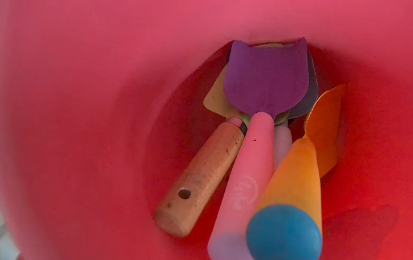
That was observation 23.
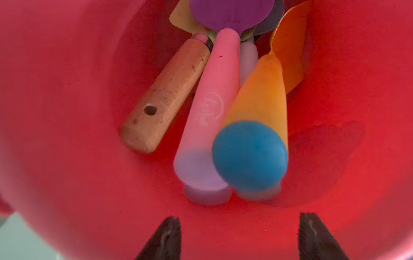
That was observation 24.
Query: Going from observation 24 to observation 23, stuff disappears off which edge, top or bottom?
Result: bottom
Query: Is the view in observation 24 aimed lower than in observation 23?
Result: yes
